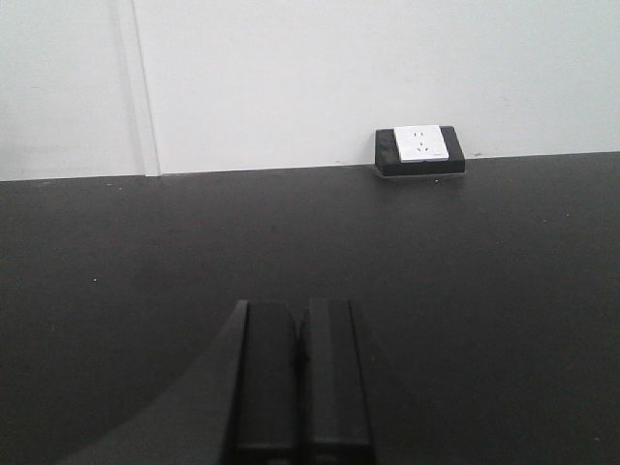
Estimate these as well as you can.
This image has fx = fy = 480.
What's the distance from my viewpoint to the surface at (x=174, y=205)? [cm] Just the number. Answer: 73.2
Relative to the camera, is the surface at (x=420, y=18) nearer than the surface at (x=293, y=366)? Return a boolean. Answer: False
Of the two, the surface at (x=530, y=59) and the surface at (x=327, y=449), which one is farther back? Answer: surface at (x=530, y=59)
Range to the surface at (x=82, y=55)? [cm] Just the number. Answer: 82.4
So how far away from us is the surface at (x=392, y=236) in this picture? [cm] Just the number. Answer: 59.7
